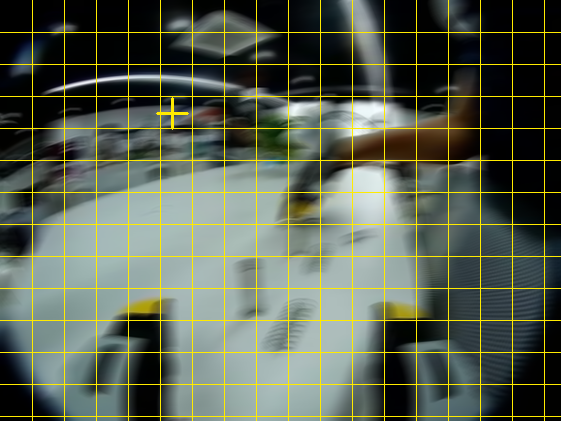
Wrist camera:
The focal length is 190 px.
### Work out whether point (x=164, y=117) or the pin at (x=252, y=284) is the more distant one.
Point (x=164, y=117)

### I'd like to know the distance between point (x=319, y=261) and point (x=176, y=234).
About 10.1in

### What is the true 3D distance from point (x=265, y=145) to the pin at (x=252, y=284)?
About 32.4in

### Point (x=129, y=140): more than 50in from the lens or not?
Yes

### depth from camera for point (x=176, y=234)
About 12.1in

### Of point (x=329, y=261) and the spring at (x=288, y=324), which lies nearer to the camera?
The spring at (x=288, y=324)

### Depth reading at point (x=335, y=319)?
About 5.9in

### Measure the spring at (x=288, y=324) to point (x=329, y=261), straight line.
About 4.6in

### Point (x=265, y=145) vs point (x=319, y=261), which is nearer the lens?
Point (x=319, y=261)

